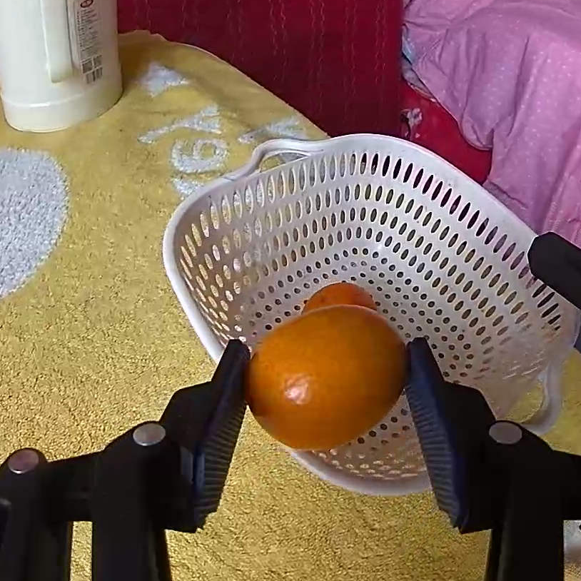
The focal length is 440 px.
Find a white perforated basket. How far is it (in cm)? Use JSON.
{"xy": [376, 213], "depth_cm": 27.4}
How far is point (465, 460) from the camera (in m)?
0.068
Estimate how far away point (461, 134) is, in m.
1.134
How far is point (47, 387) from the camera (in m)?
0.183
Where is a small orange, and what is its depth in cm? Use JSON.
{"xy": [325, 377], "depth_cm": 10.0}
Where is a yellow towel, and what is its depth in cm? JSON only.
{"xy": [51, 335], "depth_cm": 20.4}
